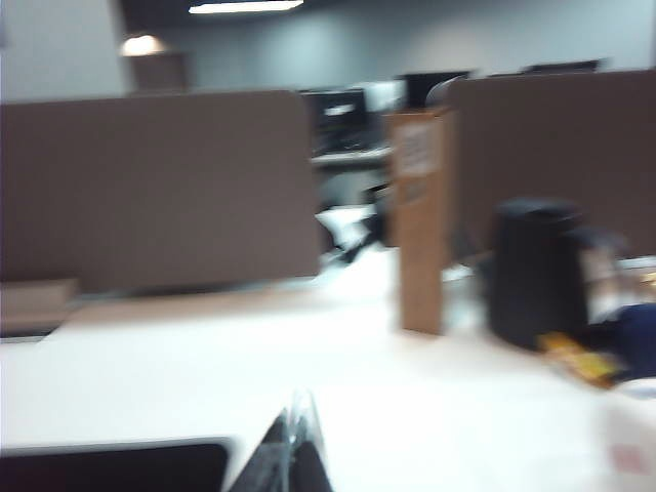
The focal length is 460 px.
**Along the viewing direction, how far away is the point at (58, 191)? Round it. Say it as you would aloud.**
seventy-four centimetres

**i need the depth for the point at (92, 264)
Round it. Say it as you would aloud.**
seventy-eight centimetres

**Given 40 centimetres, is the point at (574, 286) nearer the camera than that? Write 1 for yes and 0 for no.**
0

**What's the camera's distance to the point at (86, 91)? Round it. Say it as you would aloud.**
two hundred three centimetres

**How far away does the point at (33, 84) sit from the point where this was shot? Round it. Say it as you would aloud.**
one hundred ninety centimetres

